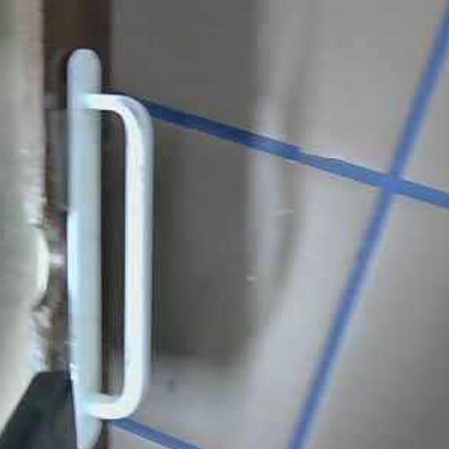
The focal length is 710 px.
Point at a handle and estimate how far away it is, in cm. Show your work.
Pixel: (95, 406)
Endpoints: (109, 94), (109, 418)
Apparent span = 418 - 94 = 324 px
True span: about 16.4 cm
Depth = focal length * true span / apparent span = 710 * 16.4 / 324 = 35.9 cm
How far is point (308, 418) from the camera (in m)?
0.496
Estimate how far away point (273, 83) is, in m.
0.465
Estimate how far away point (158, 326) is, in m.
0.516
